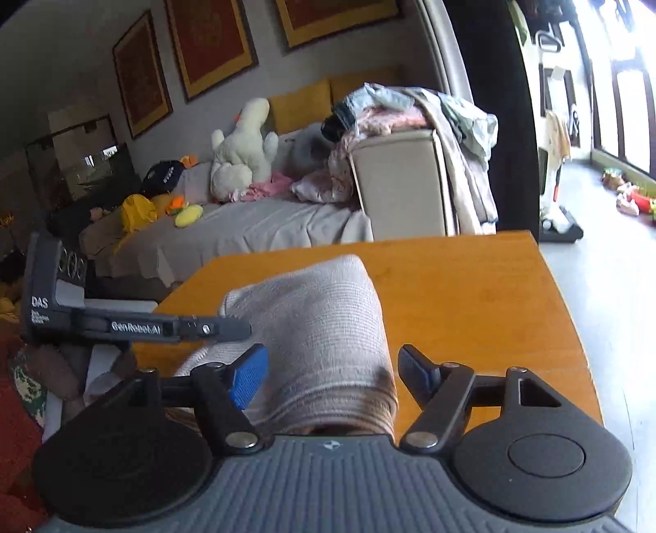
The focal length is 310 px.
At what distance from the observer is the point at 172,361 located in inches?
12.64

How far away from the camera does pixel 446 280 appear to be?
1.091ft

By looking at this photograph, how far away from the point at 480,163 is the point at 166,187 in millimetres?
1899

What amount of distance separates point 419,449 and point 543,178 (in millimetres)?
1609

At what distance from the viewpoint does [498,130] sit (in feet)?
3.129

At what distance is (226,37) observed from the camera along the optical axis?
1.427 metres

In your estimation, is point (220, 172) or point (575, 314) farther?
point (220, 172)

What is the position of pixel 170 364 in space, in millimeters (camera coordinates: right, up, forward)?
(-190, -102, 315)

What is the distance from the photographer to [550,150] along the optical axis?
1.117 metres

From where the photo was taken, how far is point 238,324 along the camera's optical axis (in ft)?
0.720

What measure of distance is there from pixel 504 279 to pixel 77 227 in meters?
2.725

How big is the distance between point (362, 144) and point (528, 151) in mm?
755

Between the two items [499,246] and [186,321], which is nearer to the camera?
[186,321]

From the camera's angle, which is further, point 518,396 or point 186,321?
point 186,321

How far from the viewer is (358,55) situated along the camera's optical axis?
4.189 feet

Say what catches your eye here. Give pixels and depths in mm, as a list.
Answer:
- sofa (262, 221): 1083 mm
- sweater (319, 324): 172 mm
- plush toy (242, 152): 1446 mm

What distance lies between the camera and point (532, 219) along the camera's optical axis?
1.104m

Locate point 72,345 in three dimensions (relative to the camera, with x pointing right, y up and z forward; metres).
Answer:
(-0.201, -0.052, 0.169)
